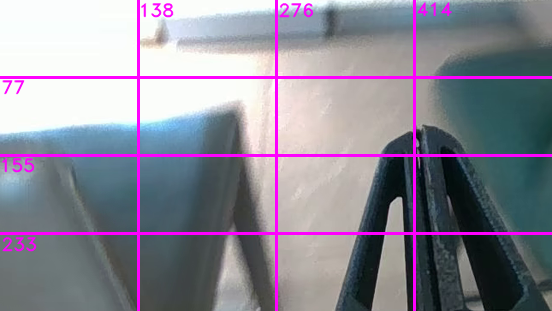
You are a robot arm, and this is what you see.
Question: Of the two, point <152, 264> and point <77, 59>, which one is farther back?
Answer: point <77, 59>

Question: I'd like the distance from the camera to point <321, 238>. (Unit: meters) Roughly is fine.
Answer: 1.3 metres

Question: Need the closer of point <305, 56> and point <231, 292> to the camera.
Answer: point <231, 292>

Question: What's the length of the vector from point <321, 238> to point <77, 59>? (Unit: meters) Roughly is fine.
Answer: 1.4 metres

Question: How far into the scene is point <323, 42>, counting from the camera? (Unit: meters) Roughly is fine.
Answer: 2.2 metres

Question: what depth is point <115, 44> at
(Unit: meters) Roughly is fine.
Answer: 2.3 metres

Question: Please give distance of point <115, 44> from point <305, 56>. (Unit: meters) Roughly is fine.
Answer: 0.8 metres

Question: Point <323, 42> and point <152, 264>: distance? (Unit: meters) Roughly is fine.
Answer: 1.8 metres

